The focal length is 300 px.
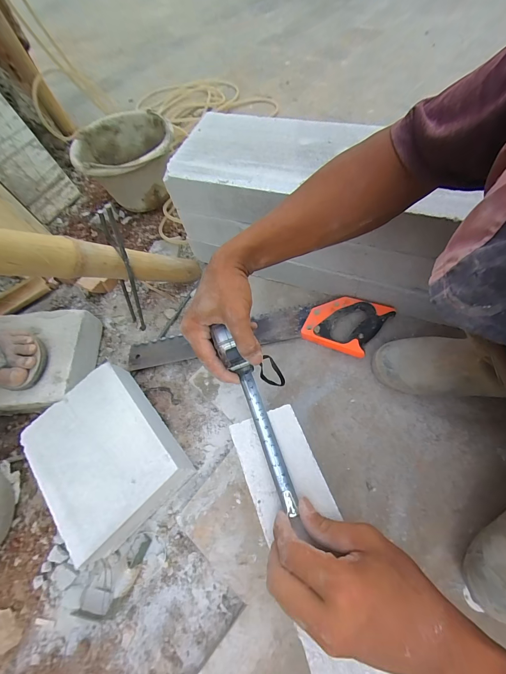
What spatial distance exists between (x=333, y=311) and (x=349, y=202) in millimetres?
291

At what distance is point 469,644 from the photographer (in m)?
0.20

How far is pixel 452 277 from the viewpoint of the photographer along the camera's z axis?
7.91 inches

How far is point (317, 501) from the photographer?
0.29 meters

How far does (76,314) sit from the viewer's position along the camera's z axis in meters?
0.63

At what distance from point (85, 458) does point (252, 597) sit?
1.077 feet

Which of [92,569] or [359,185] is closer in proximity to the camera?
[359,185]

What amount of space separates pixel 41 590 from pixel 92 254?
1.827 ft

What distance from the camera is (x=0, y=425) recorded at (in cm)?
63.9

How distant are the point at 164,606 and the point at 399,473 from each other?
16.36 inches

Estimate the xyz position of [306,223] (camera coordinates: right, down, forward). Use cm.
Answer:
(5.7, -12.0, 31.7)

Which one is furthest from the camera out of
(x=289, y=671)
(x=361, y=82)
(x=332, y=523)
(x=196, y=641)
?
(x=361, y=82)

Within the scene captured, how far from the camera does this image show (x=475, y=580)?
35.7cm

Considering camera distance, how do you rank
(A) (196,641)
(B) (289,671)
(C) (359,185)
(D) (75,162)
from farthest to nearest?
1. (D) (75,162)
2. (A) (196,641)
3. (B) (289,671)
4. (C) (359,185)

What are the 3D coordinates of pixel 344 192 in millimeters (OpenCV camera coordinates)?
(93, -148, 303)

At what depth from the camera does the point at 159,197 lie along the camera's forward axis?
84.7 centimetres

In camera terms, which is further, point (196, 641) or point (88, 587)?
point (88, 587)

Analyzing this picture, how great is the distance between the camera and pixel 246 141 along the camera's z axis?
53.5 centimetres

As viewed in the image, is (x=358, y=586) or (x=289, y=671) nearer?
(x=358, y=586)

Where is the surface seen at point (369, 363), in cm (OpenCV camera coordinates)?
(21.5, 4.8, 54.7)

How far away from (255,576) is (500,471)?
39.4 cm

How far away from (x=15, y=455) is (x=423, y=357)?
0.80m

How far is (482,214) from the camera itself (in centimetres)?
19.1
